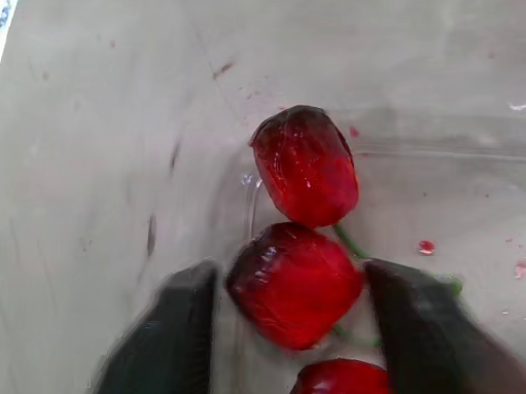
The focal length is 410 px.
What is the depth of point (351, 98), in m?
0.115
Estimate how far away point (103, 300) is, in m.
0.117
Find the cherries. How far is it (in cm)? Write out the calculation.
Pixel: (293, 283)
Edges: (255, 240), (333, 326)
Apparent size = √((333 − 255)² + (326 − 240)²) = 116 px
Real size ≈ 2.7 cm
Depth = focal length × real size ÷ apparent size = 410 × 2.7 ÷ 116 = 9.5 cm
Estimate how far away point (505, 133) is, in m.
0.109
